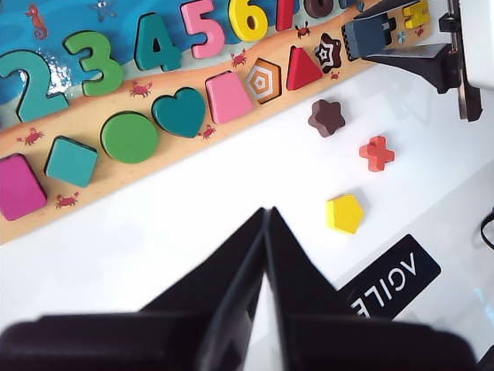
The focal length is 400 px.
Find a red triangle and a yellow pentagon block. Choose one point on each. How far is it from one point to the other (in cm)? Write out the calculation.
Red triangle: at (303, 71), depth ≈ 32.5 cm
Yellow pentagon block: at (345, 213), depth ≈ 33.1 cm
Difference in the image plane ≈ 12.1 cm
Depth difference = 33.1 − 32.5 = 0.6 cm
Distance = √(difference in the image plane² + depth difference²) = √(12.1² + 0.6²) = 12.1 cm
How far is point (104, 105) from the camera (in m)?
0.244
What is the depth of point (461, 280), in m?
0.461
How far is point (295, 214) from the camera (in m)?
0.320
